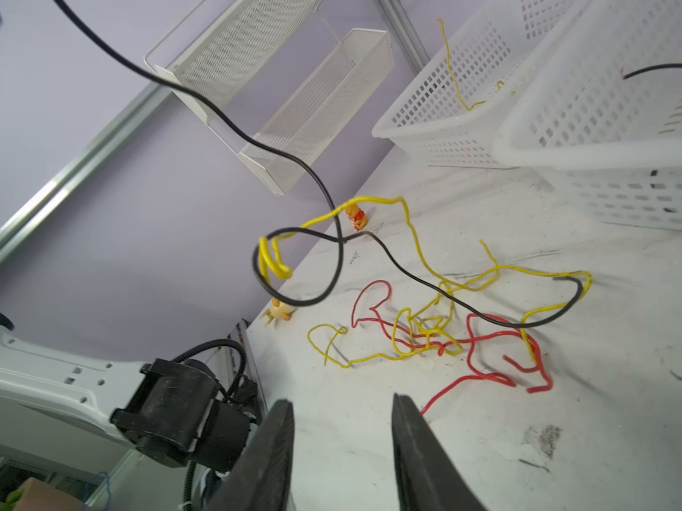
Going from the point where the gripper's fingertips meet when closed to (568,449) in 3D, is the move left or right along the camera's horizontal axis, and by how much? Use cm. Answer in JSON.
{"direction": "right", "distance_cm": 13.8}

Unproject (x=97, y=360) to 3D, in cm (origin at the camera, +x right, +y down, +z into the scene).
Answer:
(-26.8, 10.8, 31.7)

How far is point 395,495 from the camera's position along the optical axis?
0.22 m

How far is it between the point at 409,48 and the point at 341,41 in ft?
0.60

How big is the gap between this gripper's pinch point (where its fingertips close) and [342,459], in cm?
22.0

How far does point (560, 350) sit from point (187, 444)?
34.3 centimetres

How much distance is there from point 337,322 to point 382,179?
324 millimetres

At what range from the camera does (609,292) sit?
8.23 inches

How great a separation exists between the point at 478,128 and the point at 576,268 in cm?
15.7

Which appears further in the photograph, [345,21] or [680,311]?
[345,21]

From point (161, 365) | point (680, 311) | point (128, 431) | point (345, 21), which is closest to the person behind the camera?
point (680, 311)

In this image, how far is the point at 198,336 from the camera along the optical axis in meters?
0.64

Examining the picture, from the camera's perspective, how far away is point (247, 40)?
437mm

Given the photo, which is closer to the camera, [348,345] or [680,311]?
[680,311]

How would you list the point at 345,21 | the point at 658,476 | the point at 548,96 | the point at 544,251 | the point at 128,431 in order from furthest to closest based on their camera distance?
1. the point at 345,21
2. the point at 128,431
3. the point at 544,251
4. the point at 548,96
5. the point at 658,476

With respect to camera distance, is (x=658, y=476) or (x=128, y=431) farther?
(x=128, y=431)

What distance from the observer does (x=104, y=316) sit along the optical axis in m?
0.55

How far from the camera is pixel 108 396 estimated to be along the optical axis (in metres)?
0.30

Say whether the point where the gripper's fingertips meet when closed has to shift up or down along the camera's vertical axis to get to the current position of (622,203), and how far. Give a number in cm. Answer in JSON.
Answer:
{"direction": "up", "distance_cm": 8.2}

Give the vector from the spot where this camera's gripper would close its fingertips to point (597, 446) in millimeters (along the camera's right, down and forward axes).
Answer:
(149, 55, 73)

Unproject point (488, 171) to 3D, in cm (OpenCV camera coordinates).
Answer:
(19.7, -10.5, 38.2)

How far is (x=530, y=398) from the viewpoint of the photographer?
203 mm

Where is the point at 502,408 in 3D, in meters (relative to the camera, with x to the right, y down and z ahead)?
(0.117, 0.104, 0.211)

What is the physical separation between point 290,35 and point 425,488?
0.59m

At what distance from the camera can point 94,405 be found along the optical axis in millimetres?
290

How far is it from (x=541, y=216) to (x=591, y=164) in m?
0.14

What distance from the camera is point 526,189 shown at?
0.32m
